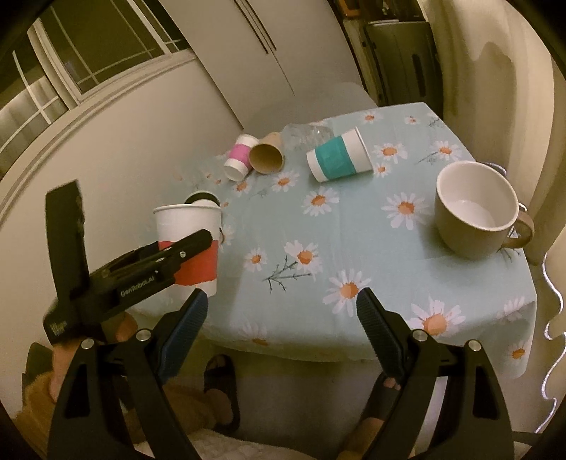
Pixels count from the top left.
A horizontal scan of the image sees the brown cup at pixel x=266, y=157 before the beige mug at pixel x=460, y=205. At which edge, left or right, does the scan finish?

right

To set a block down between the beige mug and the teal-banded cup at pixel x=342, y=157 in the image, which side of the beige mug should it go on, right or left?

left

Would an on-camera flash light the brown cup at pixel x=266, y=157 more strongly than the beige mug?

no

